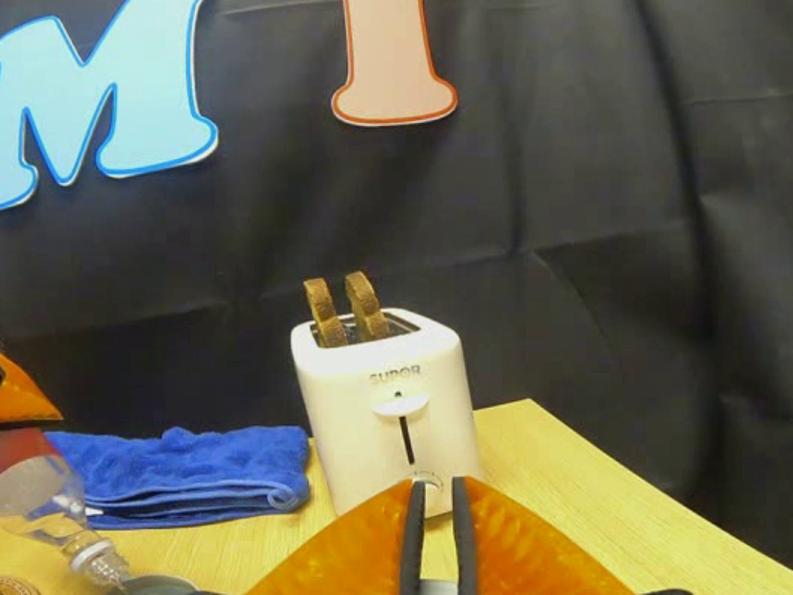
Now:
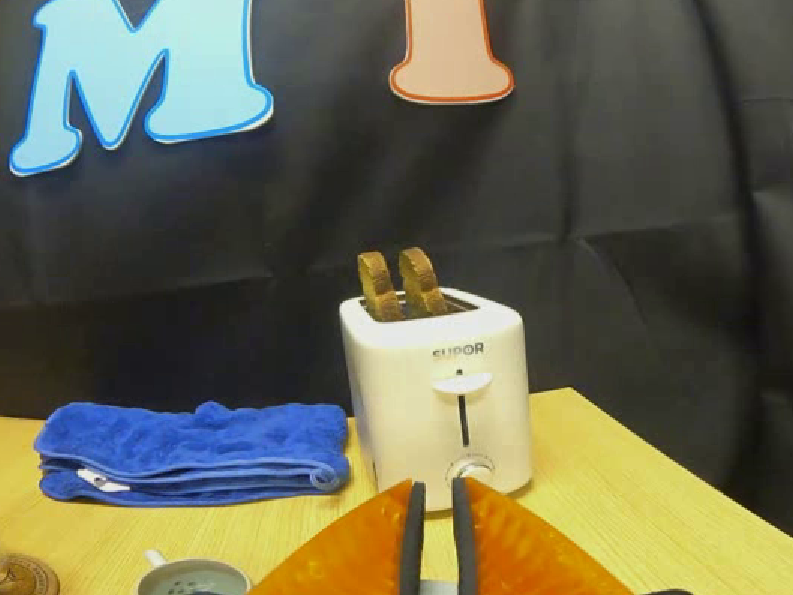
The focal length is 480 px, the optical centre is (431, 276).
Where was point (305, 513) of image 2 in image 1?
[267, 531]
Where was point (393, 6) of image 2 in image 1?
[335, 29]
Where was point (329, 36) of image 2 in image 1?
[271, 63]
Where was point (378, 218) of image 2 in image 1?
[328, 241]
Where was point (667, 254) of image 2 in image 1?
[618, 262]
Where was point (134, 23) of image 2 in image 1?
[82, 57]
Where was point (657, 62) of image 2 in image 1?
[600, 70]
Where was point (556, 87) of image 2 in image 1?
[500, 101]
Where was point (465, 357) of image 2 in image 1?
[403, 379]
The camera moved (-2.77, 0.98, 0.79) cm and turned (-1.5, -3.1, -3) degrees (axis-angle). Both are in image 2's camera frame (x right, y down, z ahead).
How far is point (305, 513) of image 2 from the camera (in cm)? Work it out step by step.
Match in image 1: (267, 531)
Lens distortion: too large to triangulate
Estimated depth ≈ 32.7 cm
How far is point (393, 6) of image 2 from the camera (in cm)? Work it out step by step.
Match in image 1: (335, 29)
Lens distortion: too large to triangulate
Estimated depth ≈ 51.1 cm
